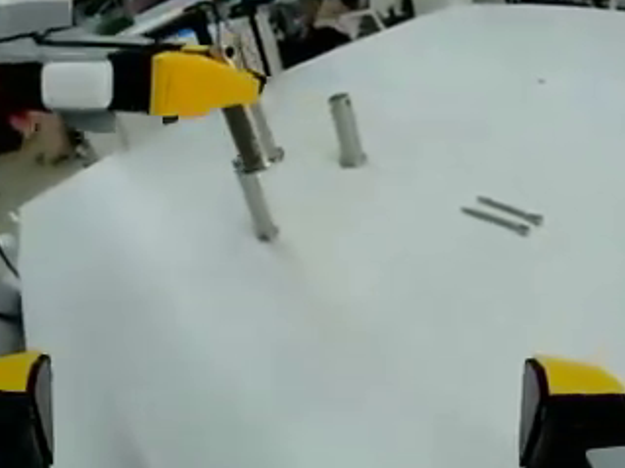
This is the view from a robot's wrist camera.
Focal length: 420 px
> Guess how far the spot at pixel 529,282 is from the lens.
Close to 21 cm.
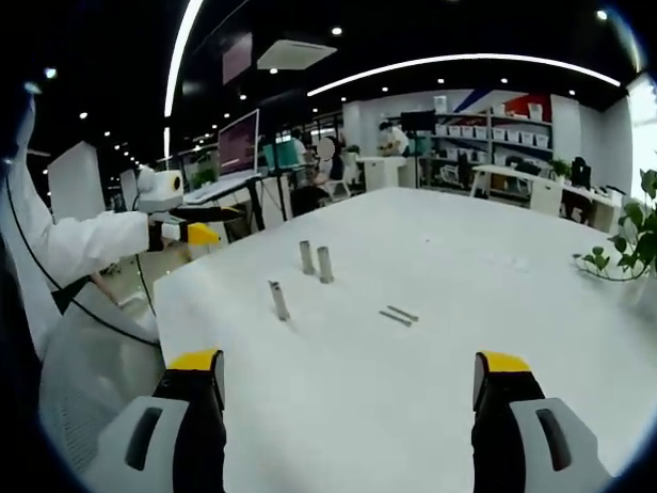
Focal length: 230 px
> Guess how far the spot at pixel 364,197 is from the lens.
Close to 100 cm.
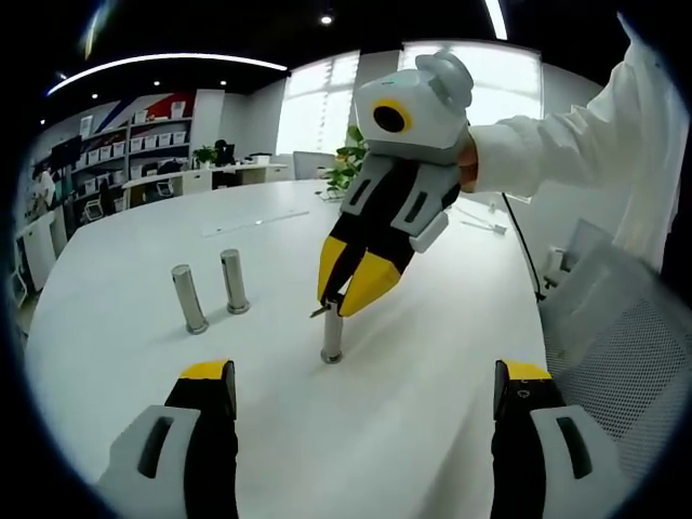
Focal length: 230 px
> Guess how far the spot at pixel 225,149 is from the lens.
Close to 285 cm.
